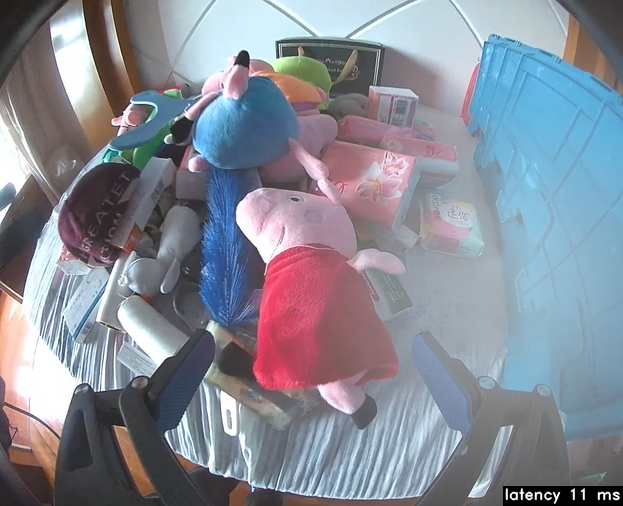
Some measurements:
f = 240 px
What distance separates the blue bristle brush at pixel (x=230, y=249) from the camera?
The estimated depth of the blue bristle brush at pixel (x=230, y=249) from the camera is 217 mm.
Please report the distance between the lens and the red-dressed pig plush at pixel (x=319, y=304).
The camera depth at the red-dressed pig plush at pixel (x=319, y=304) is 151 mm.
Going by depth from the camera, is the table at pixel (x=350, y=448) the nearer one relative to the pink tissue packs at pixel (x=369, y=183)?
yes
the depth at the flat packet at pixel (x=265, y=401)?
From the lens, the flat packet at pixel (x=265, y=401) is about 157 mm away.
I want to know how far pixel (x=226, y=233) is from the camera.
The range from the camera to pixel (x=226, y=233) is 221 mm.
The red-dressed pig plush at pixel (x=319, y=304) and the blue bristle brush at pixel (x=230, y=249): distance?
The direct distance between the red-dressed pig plush at pixel (x=319, y=304) and the blue bristle brush at pixel (x=230, y=249) works out to 112 mm.
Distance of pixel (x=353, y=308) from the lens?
Along the camera's viewing axis, pixel (x=353, y=308) is 155 mm out.
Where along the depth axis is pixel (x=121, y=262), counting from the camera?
Pixel (x=121, y=262) lies at roughly 236 mm from the camera.
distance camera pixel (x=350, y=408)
Relative to the camera, pixel (x=350, y=408) sits at a depth of 144 mm.
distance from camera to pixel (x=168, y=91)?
Measured from the camera, pixel (x=168, y=91) is 283 mm away.
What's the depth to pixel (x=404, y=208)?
Seen from the camera, pixel (x=404, y=208) lies at a depth of 252 mm.
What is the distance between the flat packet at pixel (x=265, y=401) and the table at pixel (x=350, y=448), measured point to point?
The estimated distance from the table at pixel (x=350, y=448) to the flat packet at pixel (x=265, y=401) is 106 mm.
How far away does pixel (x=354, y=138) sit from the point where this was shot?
The distance from the camera to pixel (x=354, y=138) is 306 mm.
